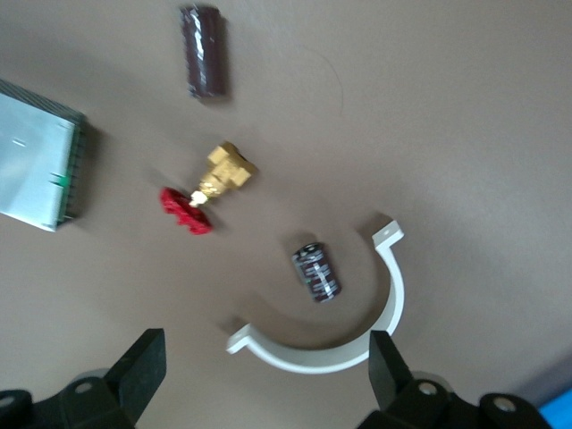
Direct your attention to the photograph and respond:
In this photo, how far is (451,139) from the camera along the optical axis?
0.929 ft

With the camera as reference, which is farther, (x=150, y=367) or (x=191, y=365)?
(x=191, y=365)

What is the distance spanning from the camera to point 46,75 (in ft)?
0.93

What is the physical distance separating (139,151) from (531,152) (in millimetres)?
330

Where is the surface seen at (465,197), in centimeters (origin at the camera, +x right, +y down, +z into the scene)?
(15.2, -1.8, 29.8)

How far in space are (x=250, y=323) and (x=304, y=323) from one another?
5.4cm

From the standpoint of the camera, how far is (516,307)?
32.9 centimetres

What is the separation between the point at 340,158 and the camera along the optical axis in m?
0.29

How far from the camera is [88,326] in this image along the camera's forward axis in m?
0.36

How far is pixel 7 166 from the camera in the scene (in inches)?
10.79

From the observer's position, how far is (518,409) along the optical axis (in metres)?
0.09

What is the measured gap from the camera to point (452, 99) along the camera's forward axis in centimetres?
27.3

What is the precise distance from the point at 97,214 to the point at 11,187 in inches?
2.64

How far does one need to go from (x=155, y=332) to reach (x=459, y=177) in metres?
0.26

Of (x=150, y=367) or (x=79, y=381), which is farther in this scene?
(x=150, y=367)

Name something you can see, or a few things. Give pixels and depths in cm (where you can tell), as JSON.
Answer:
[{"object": "white half-ring clamp", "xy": [357, 340]}, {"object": "grey box", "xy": [36, 170], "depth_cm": 27.4}, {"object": "red handle", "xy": [185, 211], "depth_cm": 27.2}, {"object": "maroon cylinder", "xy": [203, 49], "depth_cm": 25.2}, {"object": "black electrolytic capacitor", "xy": [316, 272], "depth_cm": 29.9}]

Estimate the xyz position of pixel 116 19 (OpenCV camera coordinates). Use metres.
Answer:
(-0.135, -0.156, 0.268)

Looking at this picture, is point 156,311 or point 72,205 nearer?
point 72,205
